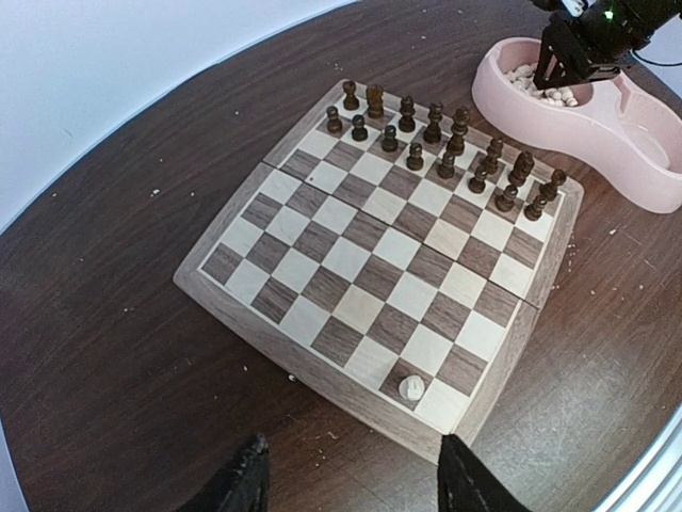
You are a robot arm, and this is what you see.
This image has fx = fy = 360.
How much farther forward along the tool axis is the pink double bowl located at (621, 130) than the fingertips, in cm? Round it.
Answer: 26 cm.
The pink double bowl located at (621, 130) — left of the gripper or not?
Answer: No.
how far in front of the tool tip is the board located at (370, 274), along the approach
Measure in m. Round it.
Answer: 0.19 m.
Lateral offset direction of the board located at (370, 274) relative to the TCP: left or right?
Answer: Right.
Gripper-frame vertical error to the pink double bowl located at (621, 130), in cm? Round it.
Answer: Up 10 cm.
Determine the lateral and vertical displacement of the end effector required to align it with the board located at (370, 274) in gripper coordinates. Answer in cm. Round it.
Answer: Right 1 cm / down 4 cm.
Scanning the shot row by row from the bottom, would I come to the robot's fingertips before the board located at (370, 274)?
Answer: Yes.
